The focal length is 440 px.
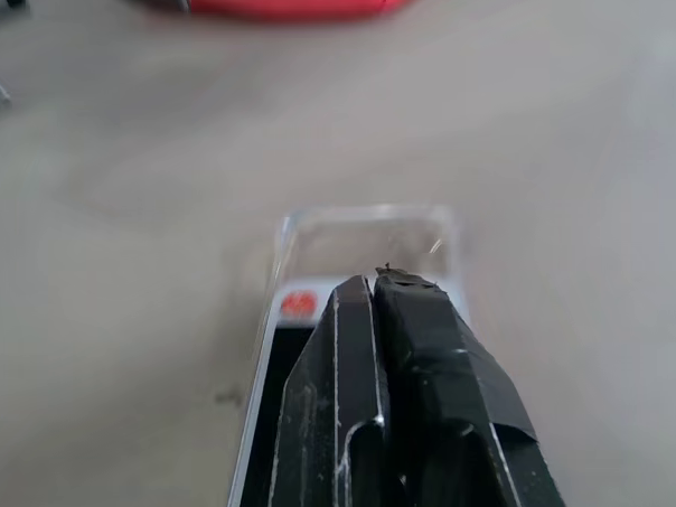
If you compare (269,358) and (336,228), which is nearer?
(269,358)

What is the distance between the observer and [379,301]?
79mm

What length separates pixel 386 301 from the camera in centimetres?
7.5

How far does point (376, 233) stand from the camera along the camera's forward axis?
0.471 ft

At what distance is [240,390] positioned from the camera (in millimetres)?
122

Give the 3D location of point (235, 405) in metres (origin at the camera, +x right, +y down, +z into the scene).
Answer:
(-0.028, 0.041, 0.119)

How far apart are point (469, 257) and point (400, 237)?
0.073 ft

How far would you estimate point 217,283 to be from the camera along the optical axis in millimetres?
143

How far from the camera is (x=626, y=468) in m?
0.093

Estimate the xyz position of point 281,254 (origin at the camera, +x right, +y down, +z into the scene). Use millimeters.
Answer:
(-18, 0, 145)

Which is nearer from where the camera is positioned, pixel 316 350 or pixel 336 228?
pixel 316 350

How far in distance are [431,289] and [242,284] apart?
0.254 ft

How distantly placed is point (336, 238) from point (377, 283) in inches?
2.38

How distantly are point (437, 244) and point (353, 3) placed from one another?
0.482 ft

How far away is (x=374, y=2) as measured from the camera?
0.217m

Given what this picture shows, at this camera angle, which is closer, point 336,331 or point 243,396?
point 336,331

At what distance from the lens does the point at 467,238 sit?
0.137 meters

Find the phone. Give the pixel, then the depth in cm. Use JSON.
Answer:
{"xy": [297, 308], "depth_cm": 12.3}
